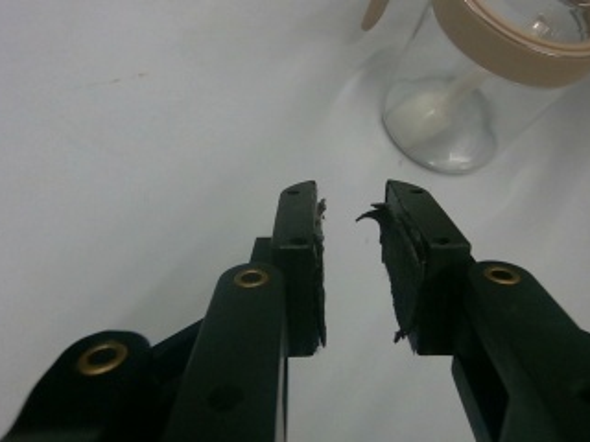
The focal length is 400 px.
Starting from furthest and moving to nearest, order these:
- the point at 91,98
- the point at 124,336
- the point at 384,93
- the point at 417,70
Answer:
the point at 384,93, the point at 91,98, the point at 417,70, the point at 124,336

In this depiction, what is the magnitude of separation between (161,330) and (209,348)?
13.0cm

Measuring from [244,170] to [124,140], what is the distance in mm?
63

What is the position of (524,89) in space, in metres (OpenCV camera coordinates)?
(0.098, -0.056, 0.163)

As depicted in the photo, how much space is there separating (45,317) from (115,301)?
0.091 ft

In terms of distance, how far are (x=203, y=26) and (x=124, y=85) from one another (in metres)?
0.06

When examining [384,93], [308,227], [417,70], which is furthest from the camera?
[384,93]

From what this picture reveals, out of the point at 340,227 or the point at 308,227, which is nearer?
the point at 308,227

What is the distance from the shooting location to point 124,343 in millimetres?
64

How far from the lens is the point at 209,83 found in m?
0.23

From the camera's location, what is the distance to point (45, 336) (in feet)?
0.57

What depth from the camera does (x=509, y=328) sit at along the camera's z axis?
60 mm

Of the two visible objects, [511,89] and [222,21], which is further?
[222,21]

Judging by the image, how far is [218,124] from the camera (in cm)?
22.5

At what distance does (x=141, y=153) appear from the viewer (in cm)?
21.2

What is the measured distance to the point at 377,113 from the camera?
9.54 inches

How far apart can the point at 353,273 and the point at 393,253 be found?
0.10 meters

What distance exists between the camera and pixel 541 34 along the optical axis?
0.486 ft

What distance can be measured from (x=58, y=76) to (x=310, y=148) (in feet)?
0.47

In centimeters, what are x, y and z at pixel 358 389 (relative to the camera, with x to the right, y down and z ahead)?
(2.9, 7.6, 17.8)

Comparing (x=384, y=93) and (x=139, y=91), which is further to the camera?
(x=384, y=93)

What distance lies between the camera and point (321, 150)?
0.23m

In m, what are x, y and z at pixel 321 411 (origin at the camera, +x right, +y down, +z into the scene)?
(0.012, 0.083, 0.173)
